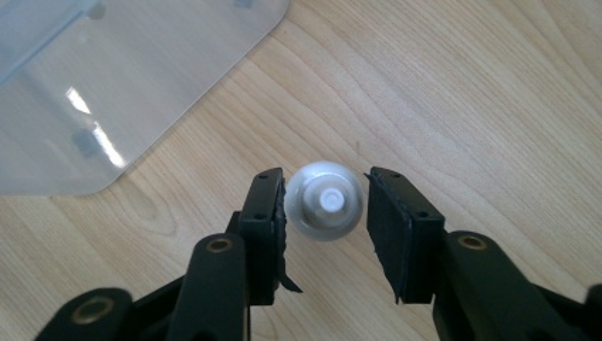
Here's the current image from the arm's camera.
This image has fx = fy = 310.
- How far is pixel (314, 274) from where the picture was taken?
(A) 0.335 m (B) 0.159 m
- (B) 0.159 m
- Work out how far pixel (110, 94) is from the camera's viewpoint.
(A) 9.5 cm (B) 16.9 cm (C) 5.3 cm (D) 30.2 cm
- (B) 16.9 cm
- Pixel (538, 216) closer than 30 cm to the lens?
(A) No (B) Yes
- (B) Yes
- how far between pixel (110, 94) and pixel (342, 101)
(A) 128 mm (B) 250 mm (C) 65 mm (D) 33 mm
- (A) 128 mm
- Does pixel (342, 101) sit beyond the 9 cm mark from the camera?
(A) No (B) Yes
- (B) Yes
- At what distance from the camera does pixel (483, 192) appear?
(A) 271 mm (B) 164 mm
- (B) 164 mm
